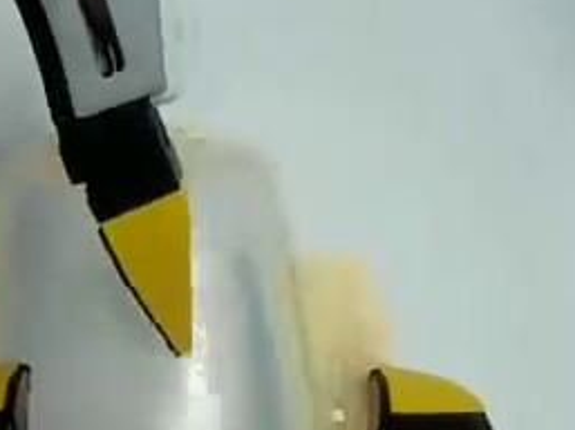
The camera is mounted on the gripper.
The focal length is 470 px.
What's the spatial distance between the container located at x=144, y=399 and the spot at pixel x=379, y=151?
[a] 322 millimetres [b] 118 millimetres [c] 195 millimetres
c
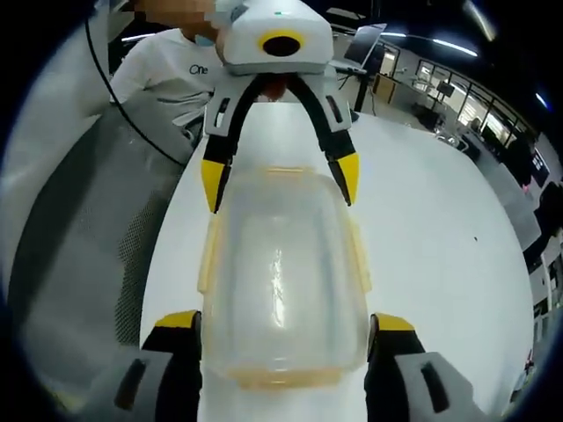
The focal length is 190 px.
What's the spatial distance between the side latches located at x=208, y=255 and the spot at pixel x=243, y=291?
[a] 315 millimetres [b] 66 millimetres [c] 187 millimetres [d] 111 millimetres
b
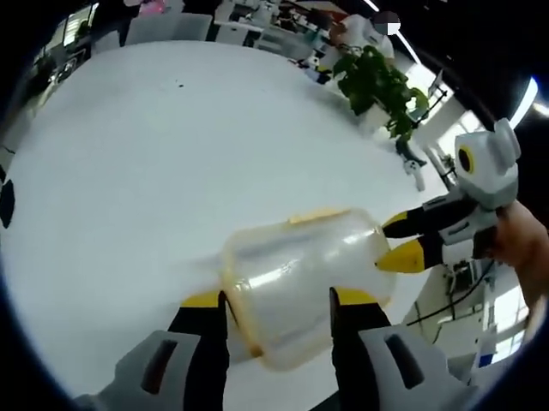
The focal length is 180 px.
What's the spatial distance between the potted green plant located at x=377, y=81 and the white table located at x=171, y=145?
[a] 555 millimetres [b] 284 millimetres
a
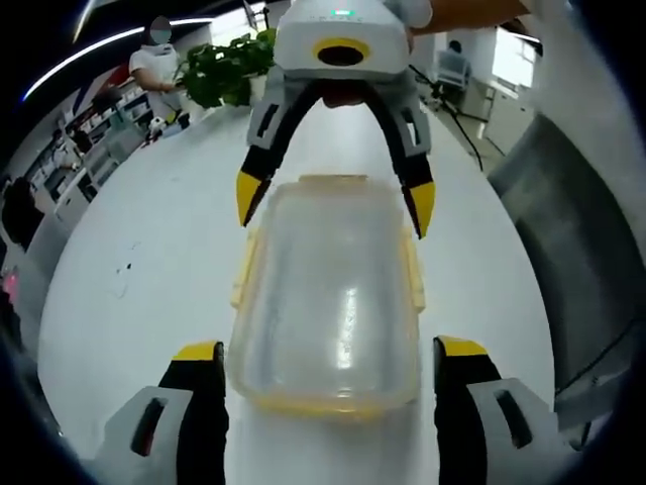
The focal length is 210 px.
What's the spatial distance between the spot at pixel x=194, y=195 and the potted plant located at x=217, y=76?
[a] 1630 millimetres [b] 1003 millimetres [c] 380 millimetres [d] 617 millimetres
c
